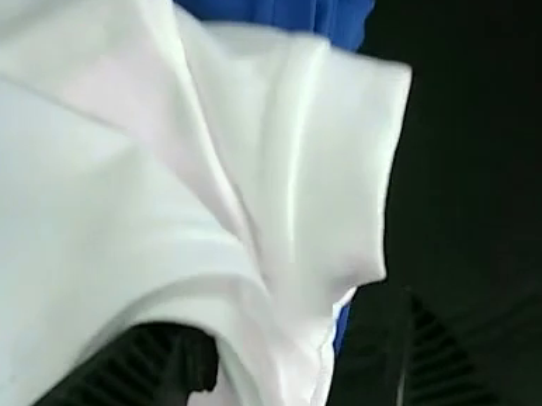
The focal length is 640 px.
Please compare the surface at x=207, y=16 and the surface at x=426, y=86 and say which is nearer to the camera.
The surface at x=207, y=16
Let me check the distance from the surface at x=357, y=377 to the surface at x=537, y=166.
About 10.6 centimeters
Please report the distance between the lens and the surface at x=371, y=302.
About 23.6 centimeters
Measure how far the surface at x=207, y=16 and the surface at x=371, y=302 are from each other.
About 12.5 centimeters
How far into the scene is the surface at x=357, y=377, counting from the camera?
About 23.4 centimeters
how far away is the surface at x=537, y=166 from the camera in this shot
About 25.2 centimeters
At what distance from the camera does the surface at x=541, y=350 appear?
About 25.4 centimeters
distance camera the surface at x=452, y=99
About 24.5 centimeters
